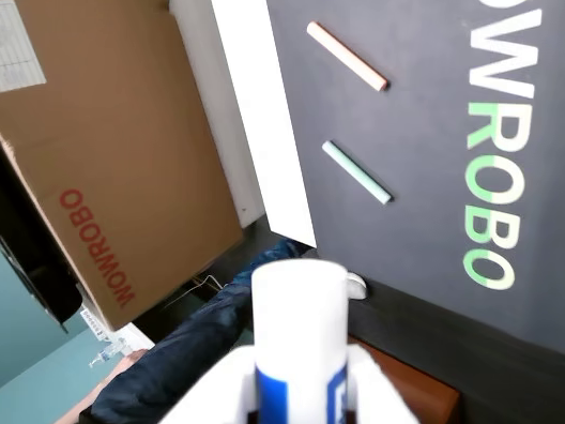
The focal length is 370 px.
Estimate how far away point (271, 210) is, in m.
0.466
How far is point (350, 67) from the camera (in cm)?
29.7
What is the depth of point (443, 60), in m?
0.252
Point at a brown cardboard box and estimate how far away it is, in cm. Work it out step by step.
Pixel: (95, 133)
Edge pixels: (13, 166), (202, 107)
Apparent size = √((202 − 13)² + (166 − 107)²) = 198 px
Real size ≈ 21.3 cm
Depth = focal length × real size / apparent size = 370 × 21.3 / 198 = 39.8 cm
